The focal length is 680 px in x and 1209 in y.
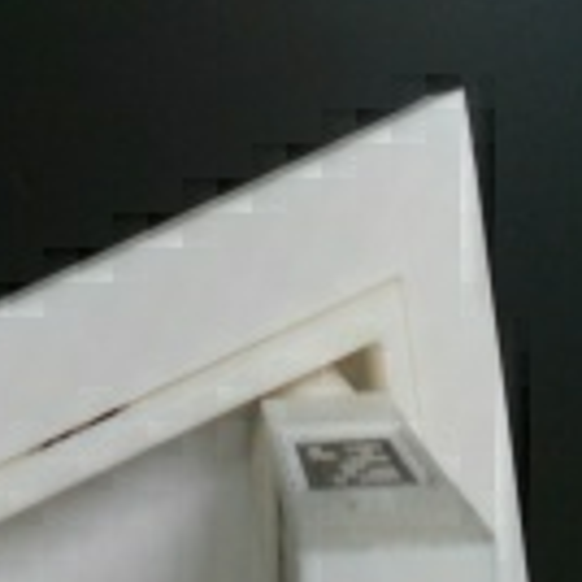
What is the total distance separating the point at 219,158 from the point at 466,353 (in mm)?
71

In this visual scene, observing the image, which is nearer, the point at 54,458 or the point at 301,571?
the point at 301,571

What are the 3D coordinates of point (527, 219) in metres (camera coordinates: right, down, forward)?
(0.066, -0.011, 0.200)

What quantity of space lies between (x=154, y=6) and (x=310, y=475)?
0.301ft

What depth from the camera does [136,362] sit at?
0.527 ft

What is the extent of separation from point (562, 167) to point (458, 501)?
0.329 ft

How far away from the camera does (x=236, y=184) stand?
0.19 metres

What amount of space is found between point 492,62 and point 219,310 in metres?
0.09

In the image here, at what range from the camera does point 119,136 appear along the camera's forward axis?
0.604 ft

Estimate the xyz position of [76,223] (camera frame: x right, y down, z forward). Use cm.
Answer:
(-5.9, -1.0, 18.4)

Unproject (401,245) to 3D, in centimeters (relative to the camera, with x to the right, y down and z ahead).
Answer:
(2.6, -0.6, 16.6)

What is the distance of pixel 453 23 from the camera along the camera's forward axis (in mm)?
193

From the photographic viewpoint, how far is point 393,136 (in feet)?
0.54

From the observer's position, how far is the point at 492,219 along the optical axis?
19.8 cm

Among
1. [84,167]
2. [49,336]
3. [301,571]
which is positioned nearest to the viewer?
[301,571]

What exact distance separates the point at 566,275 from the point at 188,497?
4.40 inches

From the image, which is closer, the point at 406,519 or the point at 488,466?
the point at 406,519

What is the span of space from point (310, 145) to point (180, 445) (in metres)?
0.06

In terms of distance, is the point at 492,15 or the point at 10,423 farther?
the point at 492,15

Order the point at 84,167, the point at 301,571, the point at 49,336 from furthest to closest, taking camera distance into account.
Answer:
1. the point at 84,167
2. the point at 49,336
3. the point at 301,571

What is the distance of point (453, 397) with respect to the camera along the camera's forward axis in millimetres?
170

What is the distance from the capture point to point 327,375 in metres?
0.17

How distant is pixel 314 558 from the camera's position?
0.343 ft
